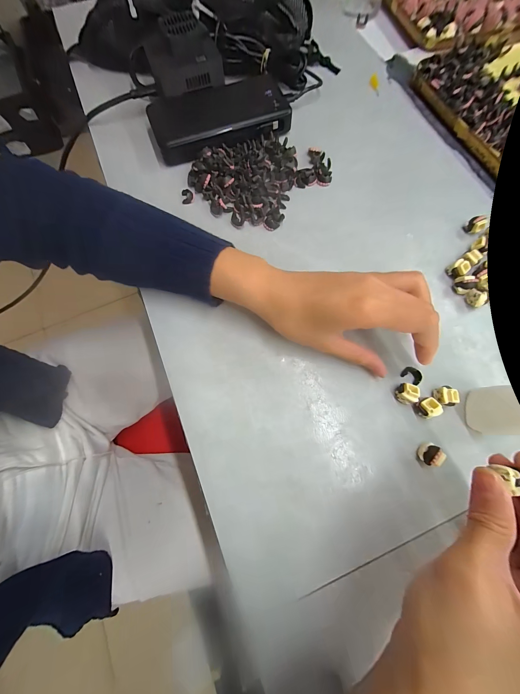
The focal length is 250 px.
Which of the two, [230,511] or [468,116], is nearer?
[230,511]

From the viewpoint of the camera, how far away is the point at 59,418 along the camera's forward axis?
1.078 ft

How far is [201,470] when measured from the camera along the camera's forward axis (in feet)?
0.655

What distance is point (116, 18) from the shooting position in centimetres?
29.8

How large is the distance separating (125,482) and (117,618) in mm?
176

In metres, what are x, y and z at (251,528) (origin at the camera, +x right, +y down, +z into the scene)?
(-0.006, 0.134, 0.185)

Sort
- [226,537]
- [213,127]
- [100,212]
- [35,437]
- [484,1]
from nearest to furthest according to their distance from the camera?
[226,537] → [100,212] → [213,127] → [35,437] → [484,1]

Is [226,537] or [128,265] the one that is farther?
[128,265]

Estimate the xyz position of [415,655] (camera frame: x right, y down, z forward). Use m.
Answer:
(0.072, 0.142, 0.115)

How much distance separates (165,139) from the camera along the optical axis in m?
0.269

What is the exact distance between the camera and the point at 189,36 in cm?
26.7

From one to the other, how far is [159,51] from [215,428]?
0.411 metres

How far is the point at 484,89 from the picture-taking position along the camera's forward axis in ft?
0.951

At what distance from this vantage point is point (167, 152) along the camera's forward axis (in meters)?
0.275

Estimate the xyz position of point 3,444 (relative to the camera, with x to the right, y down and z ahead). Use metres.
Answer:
(-0.292, 0.111, 0.285)

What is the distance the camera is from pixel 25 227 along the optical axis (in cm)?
18.9

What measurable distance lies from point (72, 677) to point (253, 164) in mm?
633

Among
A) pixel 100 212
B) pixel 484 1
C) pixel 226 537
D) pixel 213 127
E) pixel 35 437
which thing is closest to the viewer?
pixel 226 537

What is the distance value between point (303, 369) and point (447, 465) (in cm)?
13.2

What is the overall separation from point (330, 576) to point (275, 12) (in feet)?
2.115

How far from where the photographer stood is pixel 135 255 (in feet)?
0.674

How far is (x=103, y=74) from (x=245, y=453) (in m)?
0.518

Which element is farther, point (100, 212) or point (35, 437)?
point (35, 437)
